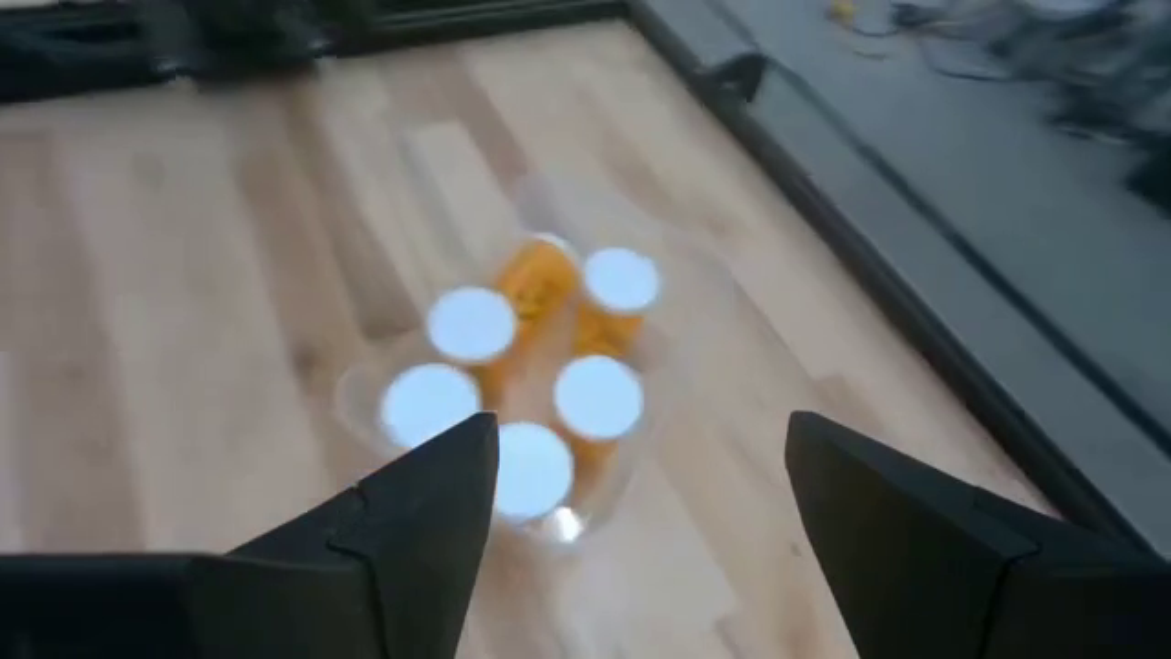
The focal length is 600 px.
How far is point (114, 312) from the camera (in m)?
0.354
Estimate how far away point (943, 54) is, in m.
2.432
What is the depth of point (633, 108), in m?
0.539
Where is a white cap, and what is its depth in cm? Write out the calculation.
Position in the image: (432, 394)
Edges: (382, 425), (468, 376)
Apparent size = √((468 - 382)² + (425 - 376)²) = 99 px
Real size ≈ 4.5 cm
Depth = focal length × real size / apparent size = 600 × 4.5 / 99 = 27.3 cm
